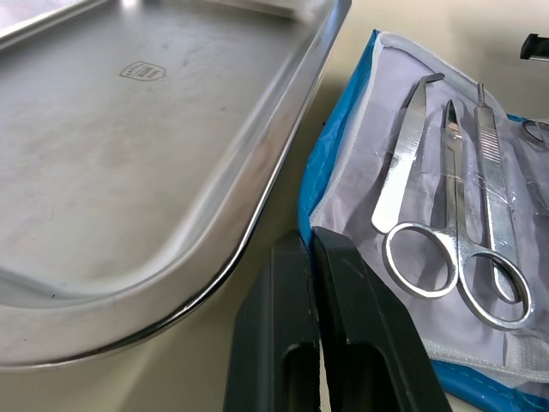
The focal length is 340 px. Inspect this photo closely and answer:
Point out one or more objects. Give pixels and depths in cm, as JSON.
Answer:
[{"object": "shiny stainless-steel rectangular tray", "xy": [257, 184], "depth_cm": 10.5}]

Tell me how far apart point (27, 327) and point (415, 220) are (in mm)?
113

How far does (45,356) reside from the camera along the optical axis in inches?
2.88

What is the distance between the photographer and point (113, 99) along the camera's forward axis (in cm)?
17.2

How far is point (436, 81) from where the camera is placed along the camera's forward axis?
0.174 meters

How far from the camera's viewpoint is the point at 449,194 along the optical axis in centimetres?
12.2

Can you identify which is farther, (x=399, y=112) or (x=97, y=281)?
(x=399, y=112)

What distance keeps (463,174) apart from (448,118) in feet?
0.119

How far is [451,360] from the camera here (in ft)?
0.305

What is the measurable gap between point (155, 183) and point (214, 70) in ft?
0.317

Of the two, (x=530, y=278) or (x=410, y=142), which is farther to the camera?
(x=410, y=142)

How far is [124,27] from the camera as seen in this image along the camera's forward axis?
0.235m

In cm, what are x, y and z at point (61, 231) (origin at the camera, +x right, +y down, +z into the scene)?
(-7.4, 0.9, 11.5)

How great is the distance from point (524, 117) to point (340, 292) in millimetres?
194

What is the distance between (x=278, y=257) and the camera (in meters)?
0.079

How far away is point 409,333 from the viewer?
0.200 ft

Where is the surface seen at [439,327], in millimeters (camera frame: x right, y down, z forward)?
(47, 35, 96)

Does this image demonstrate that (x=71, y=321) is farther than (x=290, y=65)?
No
